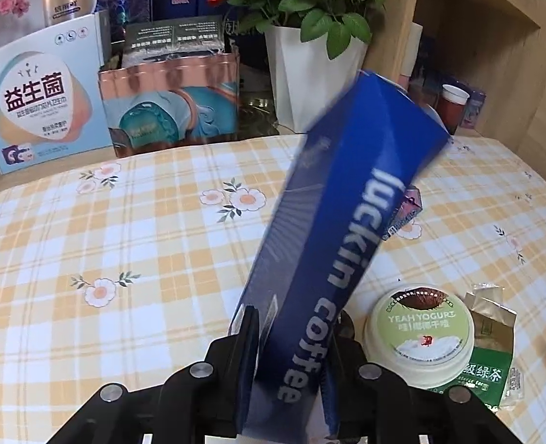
- In this photo, does the surface at (x=481, y=95) lie less than 100 cm from the point the shot was taken from?
- Yes
- Given 30 cm, is the surface at (x=434, y=172) nearer the camera than that?
- No
- How far away does the surface at (x=37, y=275) sit from the point where this was shot?
- 22.5 cm
- Is distance camera to the surface at (x=206, y=251) smaller than 56 cm?
- Yes
- If I'm looking through this camera, how far away is the surface at (x=374, y=351)?
- 18.3 cm
- what depth is the surface at (x=35, y=190) at
- 31.9 cm
